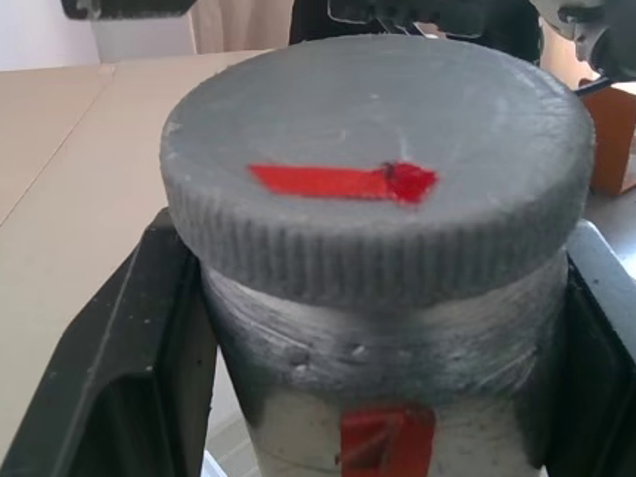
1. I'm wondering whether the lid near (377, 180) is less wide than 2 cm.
no
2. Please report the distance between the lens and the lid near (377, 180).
5.8 cm
